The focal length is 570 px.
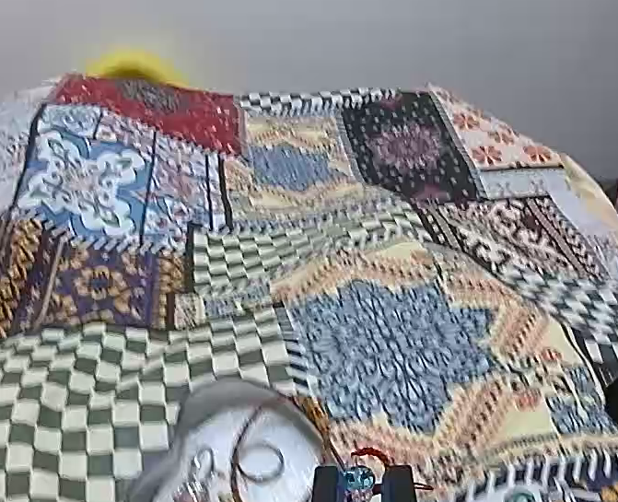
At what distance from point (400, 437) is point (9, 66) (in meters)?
1.344

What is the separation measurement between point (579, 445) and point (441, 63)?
54.90 inches

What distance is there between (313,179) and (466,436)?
17.91 inches

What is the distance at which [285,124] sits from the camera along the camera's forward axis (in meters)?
0.773

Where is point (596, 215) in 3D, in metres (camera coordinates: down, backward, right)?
(-0.053, -0.639, 0.352)

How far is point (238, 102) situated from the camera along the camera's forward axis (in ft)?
2.676

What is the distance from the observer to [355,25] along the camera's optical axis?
4.510 feet

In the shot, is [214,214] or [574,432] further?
[214,214]

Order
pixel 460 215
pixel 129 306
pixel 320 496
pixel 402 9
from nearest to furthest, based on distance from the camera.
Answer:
pixel 320 496, pixel 129 306, pixel 460 215, pixel 402 9

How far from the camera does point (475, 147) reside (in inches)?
28.47

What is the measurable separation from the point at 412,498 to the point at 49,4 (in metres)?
1.401

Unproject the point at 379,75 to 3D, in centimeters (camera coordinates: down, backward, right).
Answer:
(-47.5, -146.2, 18.0)

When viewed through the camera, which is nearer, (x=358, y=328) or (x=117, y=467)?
(x=117, y=467)

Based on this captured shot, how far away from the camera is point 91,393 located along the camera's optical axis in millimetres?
296

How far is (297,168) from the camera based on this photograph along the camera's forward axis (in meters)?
0.694

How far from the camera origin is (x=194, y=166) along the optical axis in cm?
61.3

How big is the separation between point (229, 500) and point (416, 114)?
656mm

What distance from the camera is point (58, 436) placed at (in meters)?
0.267

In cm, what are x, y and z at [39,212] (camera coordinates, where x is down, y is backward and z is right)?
(-3.9, -43.7, -22.6)

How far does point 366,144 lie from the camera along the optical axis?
75.2cm

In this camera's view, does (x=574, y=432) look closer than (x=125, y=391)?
Yes

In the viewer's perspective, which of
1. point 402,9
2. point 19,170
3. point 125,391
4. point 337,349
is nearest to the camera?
point 125,391

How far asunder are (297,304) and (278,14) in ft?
3.729
